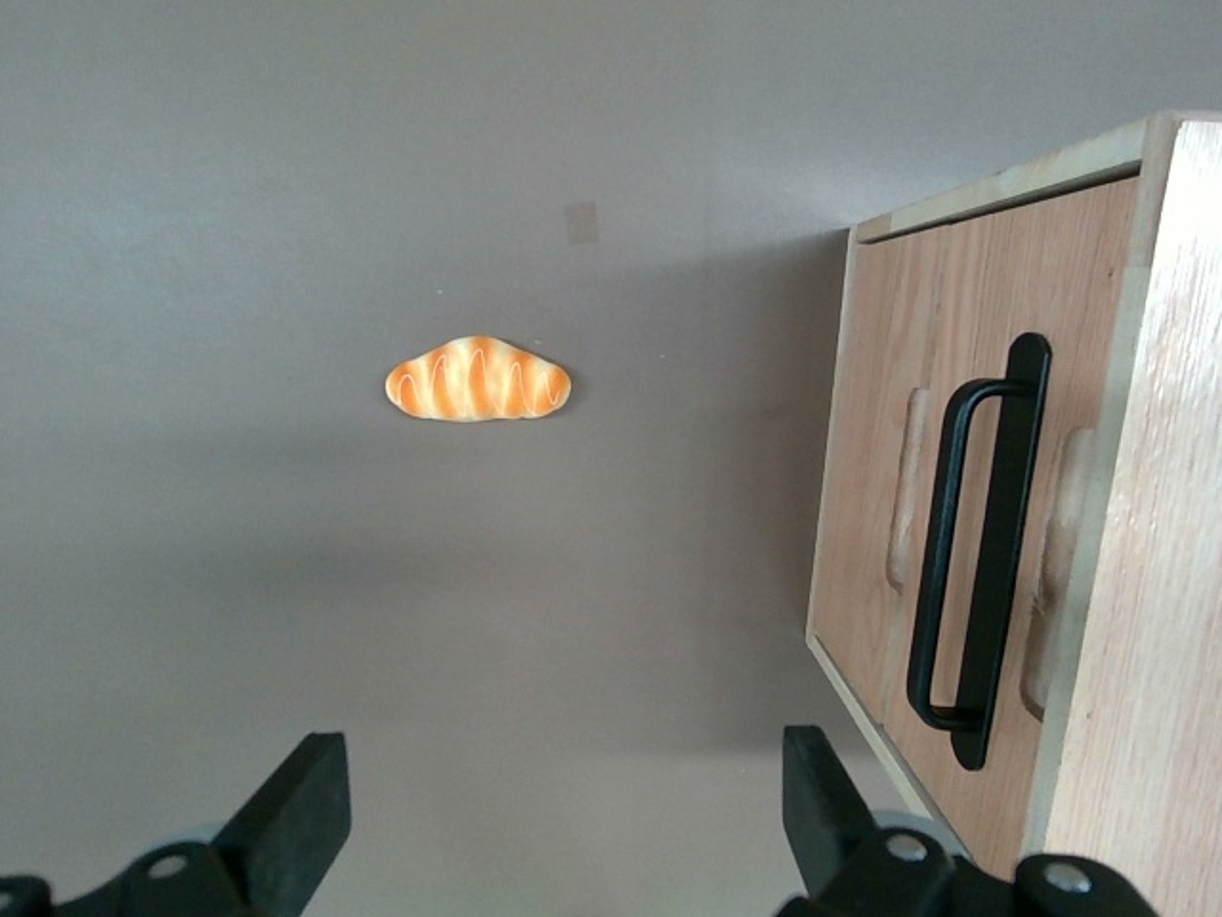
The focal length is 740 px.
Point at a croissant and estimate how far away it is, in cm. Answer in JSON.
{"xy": [478, 379], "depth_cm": 54.0}
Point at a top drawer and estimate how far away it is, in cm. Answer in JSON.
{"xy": [1098, 383], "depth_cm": 27.7}
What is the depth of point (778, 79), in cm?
53.8
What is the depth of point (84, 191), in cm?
54.3
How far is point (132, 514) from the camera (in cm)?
59.1
